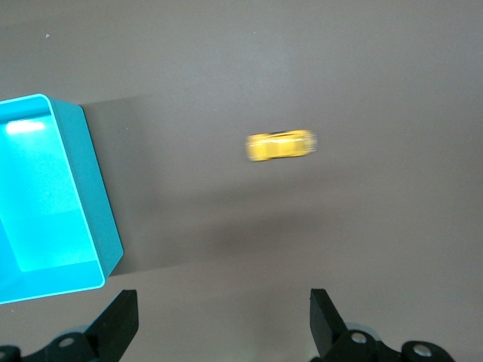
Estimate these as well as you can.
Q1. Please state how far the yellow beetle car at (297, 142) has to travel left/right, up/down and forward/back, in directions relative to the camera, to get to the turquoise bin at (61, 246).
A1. 463 millimetres left, 200 millimetres down and 64 millimetres forward

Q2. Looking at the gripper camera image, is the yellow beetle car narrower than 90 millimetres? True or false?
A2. True

